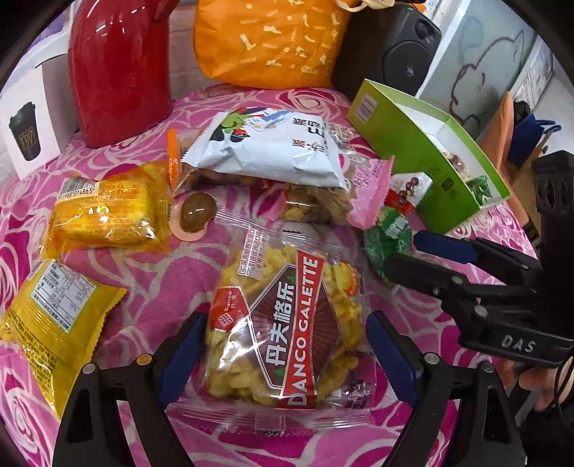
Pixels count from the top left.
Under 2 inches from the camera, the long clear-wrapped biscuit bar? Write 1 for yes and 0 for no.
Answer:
I'd need a view that shows the long clear-wrapped biscuit bar, and this one doesn't.
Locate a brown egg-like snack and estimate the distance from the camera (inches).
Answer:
<197, 216>, 5 inches
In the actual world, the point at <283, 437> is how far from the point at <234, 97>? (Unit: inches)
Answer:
About 14 inches apart.
